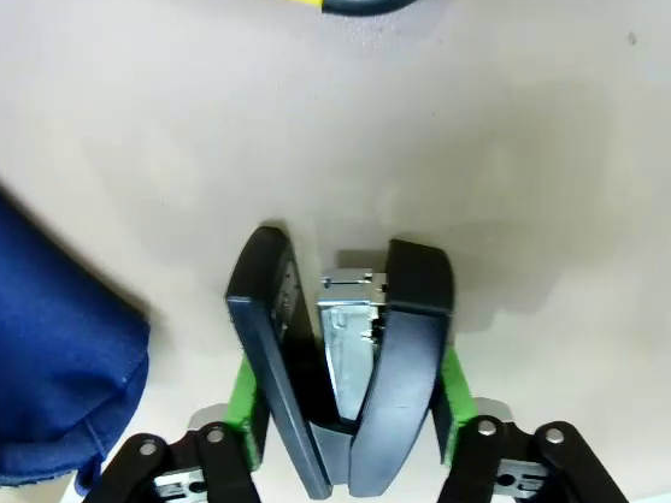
Question: Is the point at (328, 118) less than 3 inches from the camera?
Answer: Nope.

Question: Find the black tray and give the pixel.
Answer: Black tray not found.

Question: What depth does the camera see the stapler at (401, 315) at?
Answer: 3.9 inches.

